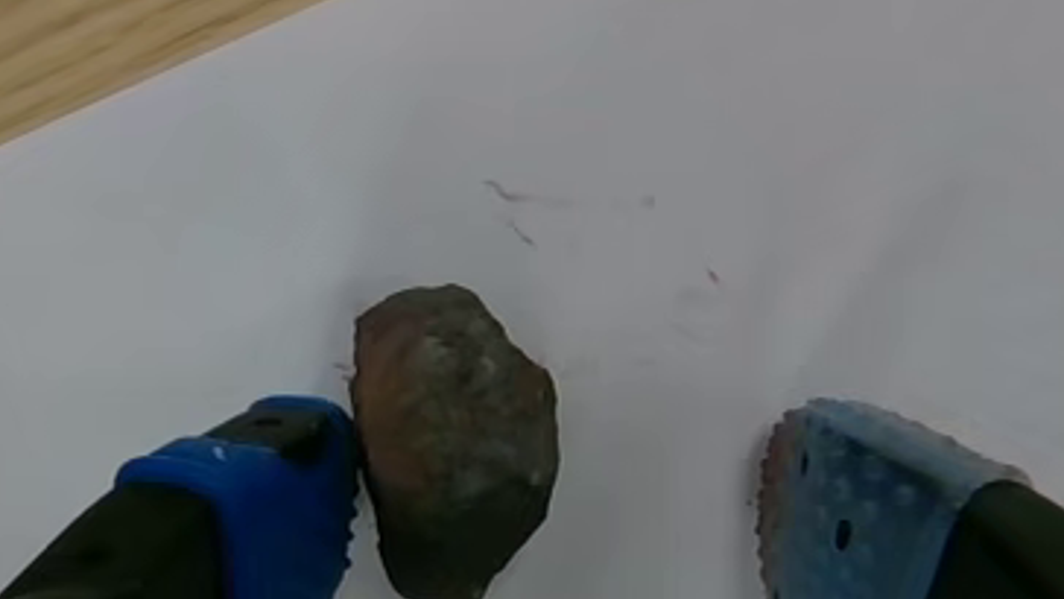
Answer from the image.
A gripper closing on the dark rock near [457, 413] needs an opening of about 18 mm.
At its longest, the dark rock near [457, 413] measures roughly 29 mm.
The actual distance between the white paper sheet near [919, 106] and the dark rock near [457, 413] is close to 53 mm.
